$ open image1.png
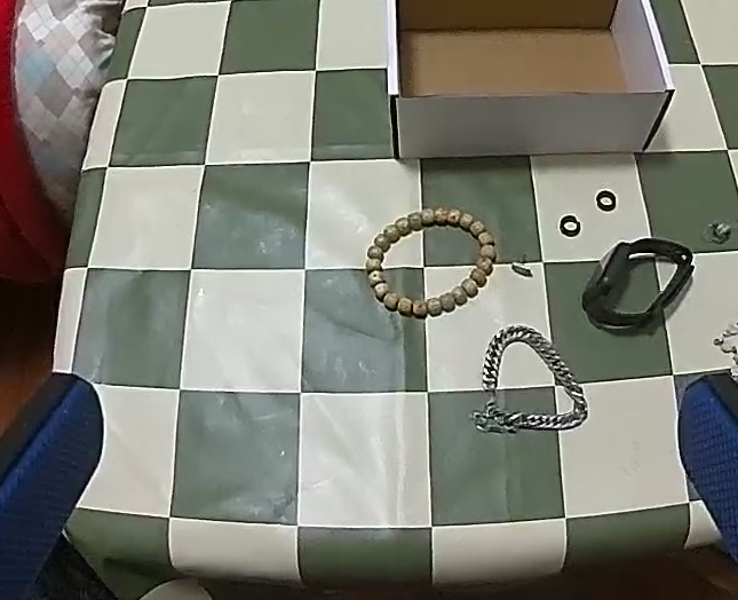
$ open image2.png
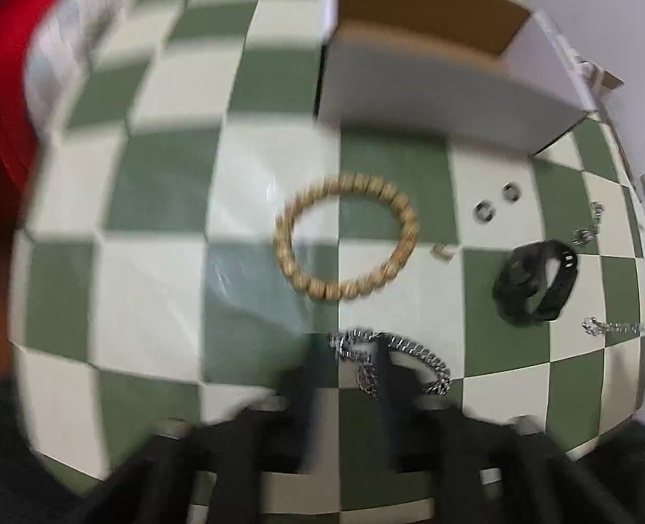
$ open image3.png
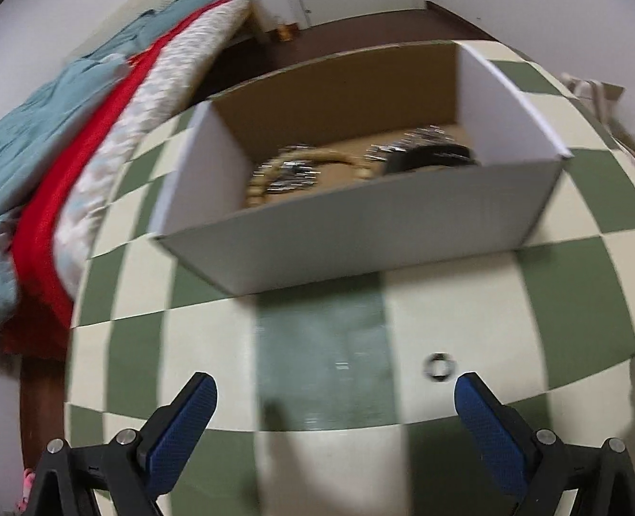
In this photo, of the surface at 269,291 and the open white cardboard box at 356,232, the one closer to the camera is the open white cardboard box at 356,232.
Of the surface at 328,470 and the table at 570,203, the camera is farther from the table at 570,203.
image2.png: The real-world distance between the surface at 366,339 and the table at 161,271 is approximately 117 millimetres.
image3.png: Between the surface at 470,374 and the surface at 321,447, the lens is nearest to the surface at 470,374.
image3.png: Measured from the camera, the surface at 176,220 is 129 millimetres away.
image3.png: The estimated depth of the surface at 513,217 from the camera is 110 millimetres.
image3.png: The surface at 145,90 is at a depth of 495 millimetres.
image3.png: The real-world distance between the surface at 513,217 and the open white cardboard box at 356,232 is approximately 73 millimetres.
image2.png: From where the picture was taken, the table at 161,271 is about 159 millimetres away.
